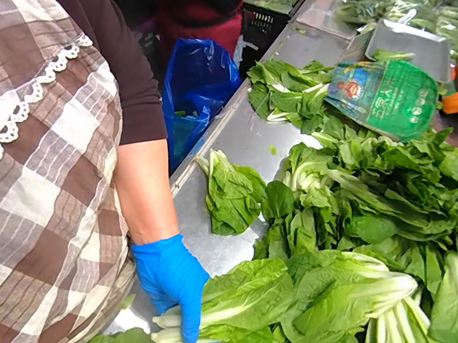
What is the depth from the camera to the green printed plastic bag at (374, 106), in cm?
81.5
